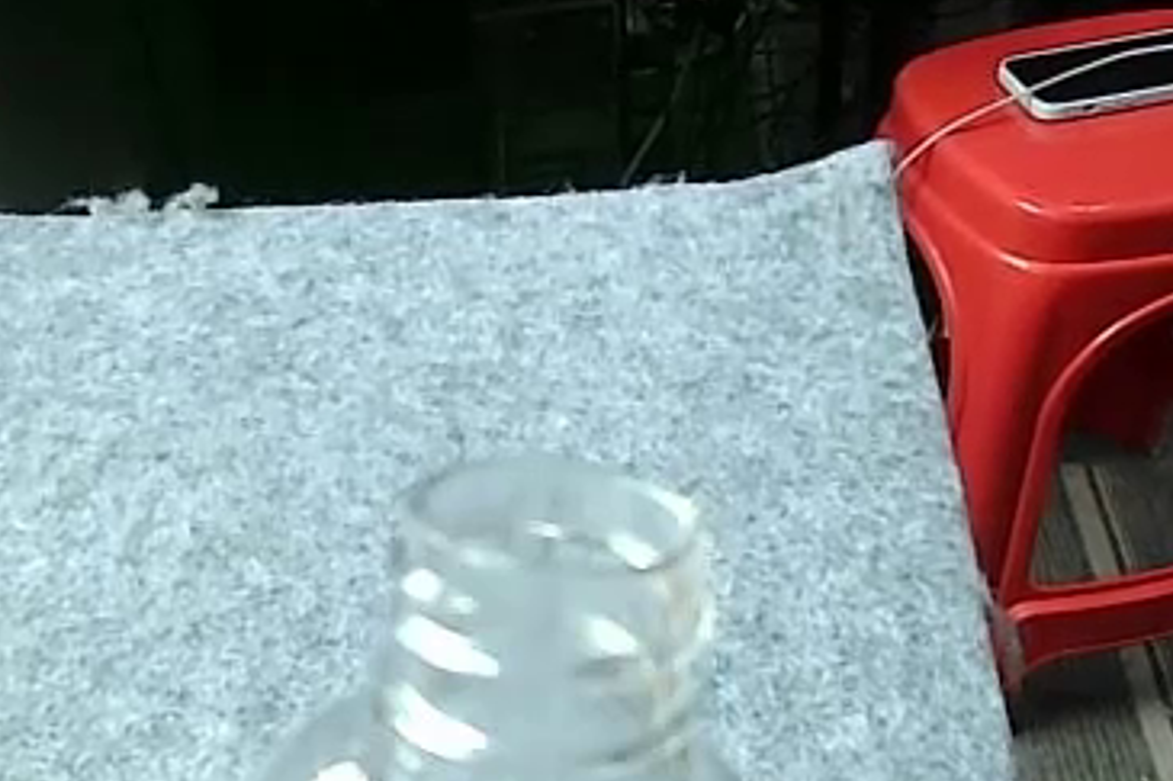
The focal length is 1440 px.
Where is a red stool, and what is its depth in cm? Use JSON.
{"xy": [1145, 155], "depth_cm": 97.3}
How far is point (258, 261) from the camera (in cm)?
38.2
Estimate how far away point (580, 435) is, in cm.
31.6
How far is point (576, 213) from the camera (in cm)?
38.4
